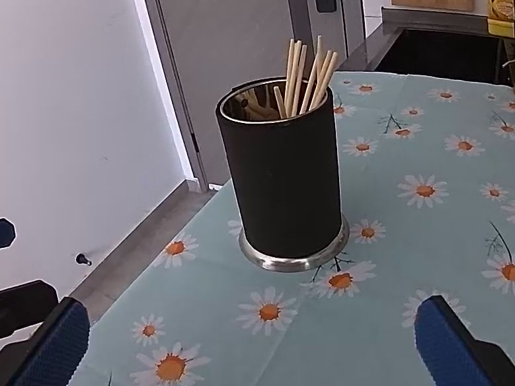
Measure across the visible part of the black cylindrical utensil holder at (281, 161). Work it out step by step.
Physical size ≈ 19.7 cm
Edges: (271, 79), (294, 271)
Size in the image = sqrt((294 - 271)^2 + (271 - 79)^2) = 193 px
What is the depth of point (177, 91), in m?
1.83
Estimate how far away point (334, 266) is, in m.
0.40
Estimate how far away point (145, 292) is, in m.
0.41
